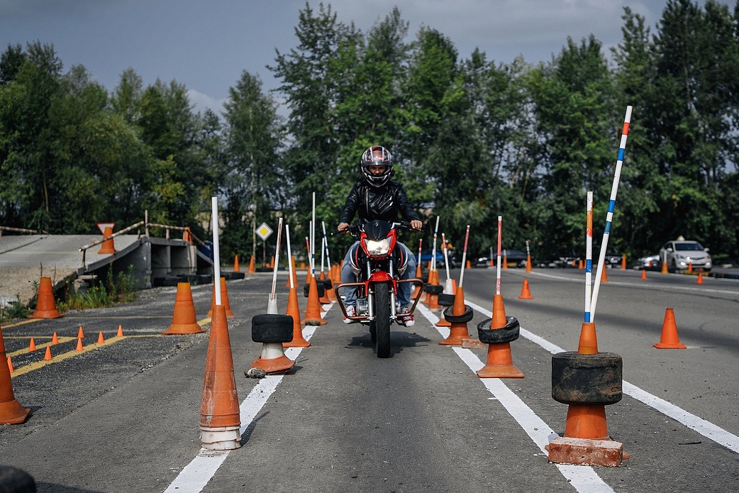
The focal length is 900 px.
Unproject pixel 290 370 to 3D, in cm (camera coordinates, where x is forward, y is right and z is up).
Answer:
(992, -87, -136)

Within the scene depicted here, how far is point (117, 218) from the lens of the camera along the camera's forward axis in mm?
69496

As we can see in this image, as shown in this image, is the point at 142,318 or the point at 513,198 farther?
the point at 513,198

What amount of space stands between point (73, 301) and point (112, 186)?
45062 mm

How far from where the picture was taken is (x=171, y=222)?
78.1m

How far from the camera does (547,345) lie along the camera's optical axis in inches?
507

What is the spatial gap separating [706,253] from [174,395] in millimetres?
44955

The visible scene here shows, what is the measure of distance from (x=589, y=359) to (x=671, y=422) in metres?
1.98

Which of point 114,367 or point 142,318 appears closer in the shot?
point 114,367

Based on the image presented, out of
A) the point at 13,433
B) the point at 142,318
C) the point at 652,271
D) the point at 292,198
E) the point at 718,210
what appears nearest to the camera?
the point at 13,433

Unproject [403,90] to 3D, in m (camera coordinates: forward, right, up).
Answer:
(68.18, 2.61, 11.79)

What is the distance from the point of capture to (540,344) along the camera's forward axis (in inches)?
515

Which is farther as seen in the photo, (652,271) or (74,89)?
(74,89)

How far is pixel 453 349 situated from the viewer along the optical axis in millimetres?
12038

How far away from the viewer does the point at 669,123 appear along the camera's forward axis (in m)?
67.7

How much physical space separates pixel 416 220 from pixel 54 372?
15.1ft

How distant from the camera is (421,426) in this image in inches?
273

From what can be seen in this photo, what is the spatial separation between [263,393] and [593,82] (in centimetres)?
6689

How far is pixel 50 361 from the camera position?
10987 mm

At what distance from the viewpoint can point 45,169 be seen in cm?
5879

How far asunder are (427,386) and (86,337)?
701 centimetres

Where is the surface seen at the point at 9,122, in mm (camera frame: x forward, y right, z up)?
(57677, -22779, 7860)

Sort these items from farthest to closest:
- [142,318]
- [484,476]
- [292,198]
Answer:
[292,198]
[142,318]
[484,476]
